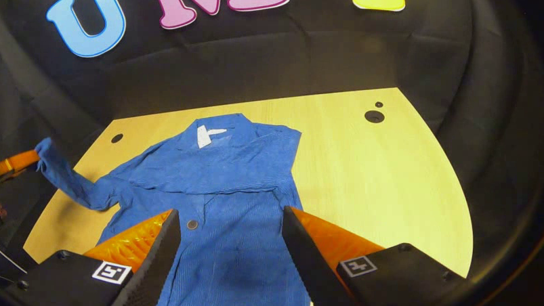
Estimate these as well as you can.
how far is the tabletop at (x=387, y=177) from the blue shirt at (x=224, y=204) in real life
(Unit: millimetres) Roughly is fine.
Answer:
approximately 319 mm
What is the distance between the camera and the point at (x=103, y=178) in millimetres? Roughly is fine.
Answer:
approximately 463 mm
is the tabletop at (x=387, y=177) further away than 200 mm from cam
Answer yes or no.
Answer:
yes
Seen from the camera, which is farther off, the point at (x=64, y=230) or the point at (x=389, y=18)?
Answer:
the point at (x=389, y=18)
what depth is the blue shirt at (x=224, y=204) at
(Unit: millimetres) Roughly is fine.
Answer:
approximately 384 mm
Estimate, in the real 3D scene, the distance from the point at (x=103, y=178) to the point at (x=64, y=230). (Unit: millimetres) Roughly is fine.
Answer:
approximately 219 mm
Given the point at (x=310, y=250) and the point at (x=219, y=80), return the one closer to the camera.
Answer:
the point at (x=310, y=250)
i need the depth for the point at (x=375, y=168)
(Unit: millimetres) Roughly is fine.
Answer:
approximately 406 mm
